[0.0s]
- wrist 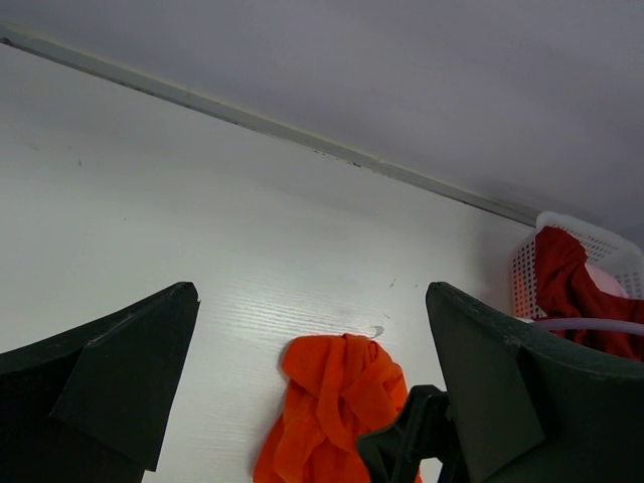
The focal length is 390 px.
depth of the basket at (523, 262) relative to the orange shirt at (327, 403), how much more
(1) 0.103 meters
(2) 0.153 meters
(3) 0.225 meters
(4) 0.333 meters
3
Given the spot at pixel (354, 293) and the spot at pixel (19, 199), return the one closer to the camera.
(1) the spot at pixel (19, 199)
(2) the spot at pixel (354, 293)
1
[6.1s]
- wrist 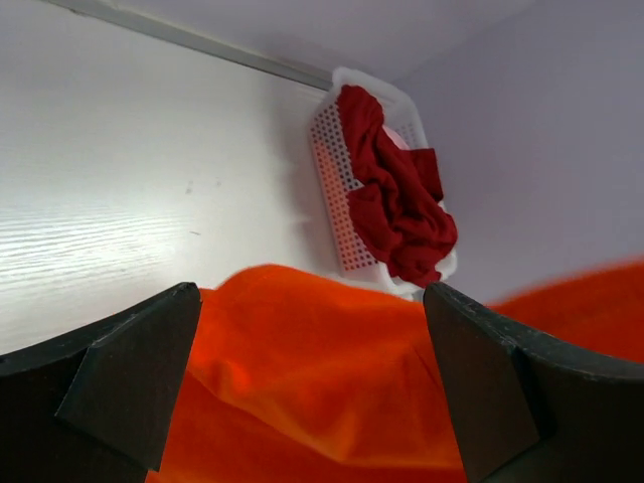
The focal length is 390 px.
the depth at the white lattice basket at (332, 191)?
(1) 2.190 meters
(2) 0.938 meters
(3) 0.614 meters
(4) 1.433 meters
3
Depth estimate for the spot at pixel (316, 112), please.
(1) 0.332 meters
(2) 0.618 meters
2
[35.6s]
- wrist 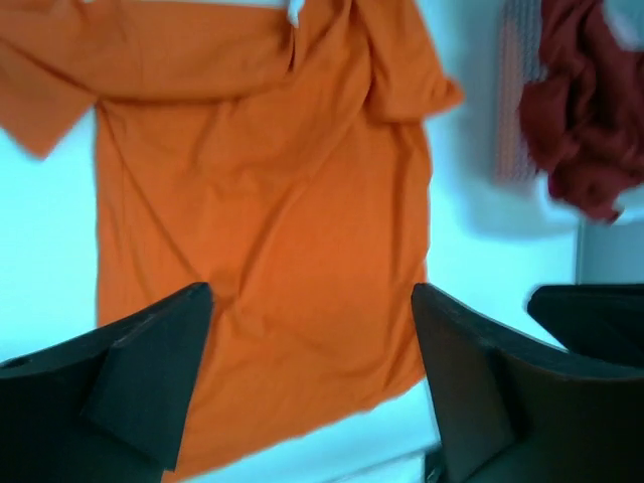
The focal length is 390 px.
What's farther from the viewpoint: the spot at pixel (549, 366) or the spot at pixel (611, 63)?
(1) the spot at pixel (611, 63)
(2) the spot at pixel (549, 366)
1
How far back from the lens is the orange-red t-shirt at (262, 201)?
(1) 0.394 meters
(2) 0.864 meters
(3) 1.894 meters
1
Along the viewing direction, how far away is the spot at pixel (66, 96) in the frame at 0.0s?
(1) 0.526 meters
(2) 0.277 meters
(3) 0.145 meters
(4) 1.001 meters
1
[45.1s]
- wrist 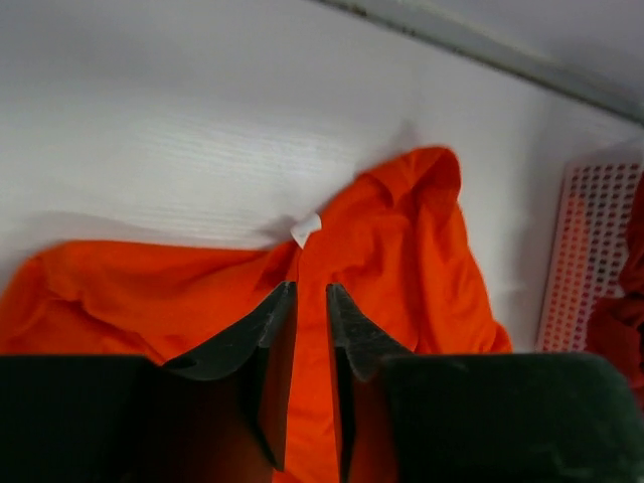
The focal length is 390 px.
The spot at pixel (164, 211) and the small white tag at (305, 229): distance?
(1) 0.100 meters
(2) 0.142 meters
1
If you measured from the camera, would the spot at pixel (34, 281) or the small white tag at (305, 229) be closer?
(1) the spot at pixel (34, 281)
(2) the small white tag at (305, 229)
1
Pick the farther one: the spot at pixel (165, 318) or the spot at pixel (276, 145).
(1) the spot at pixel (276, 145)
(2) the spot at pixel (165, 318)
1
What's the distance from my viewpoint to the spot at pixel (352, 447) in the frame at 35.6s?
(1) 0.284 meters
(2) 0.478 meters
2
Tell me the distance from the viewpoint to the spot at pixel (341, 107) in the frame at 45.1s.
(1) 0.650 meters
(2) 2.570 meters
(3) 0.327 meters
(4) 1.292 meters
3
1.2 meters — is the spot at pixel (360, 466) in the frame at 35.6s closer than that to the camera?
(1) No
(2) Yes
2
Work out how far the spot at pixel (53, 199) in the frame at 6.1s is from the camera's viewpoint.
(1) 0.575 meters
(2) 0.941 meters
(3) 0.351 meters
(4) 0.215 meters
3
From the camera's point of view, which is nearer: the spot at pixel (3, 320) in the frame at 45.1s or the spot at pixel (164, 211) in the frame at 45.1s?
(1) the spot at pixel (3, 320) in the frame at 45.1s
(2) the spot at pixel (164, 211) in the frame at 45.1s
1
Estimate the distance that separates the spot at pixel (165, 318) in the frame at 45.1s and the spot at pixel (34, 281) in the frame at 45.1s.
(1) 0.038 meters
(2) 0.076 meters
2
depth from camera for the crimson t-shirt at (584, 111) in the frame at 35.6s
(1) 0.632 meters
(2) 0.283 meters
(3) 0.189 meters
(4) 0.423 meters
4
